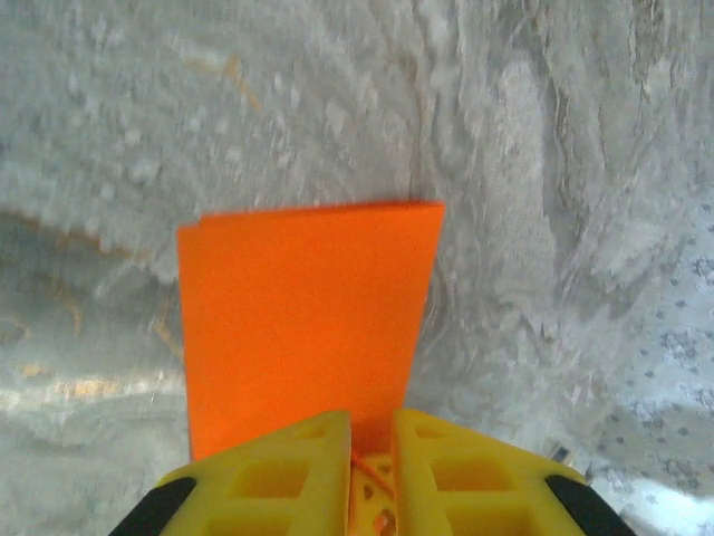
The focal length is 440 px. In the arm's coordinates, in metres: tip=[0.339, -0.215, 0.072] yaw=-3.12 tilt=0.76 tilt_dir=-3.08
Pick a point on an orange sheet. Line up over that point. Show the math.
Orange sheet: pixel (304, 300)
Where the gripper would land: (237, 329)
Offset right in the image ≈ 0.024 m
Offset up in the image ≈ 0.000 m
Image right, in the arm's axes = (cos(yaw), sin(yaw)) = (cos(-3.12), sin(-3.12)) = (-1.000, -0.022)
Image up, in the arm's axes = (-sin(yaw), cos(yaw)) = (0.022, -1.000)
Move = offset right * image right + offset up * image up = 0.024 * (-1.000, -0.022) + 0.000 * (0.022, -1.000) = (-0.024, -0.001) m
New position = tip + move = (0.339, -0.215) + (-0.024, -0.001) = (0.315, -0.216) m
Distance to move = sqrt((-0.024)^2 + (-0.001)^2) = 0.024 m
Already lined up (within 0.02 m)? 0.024 >= 0.02, so no
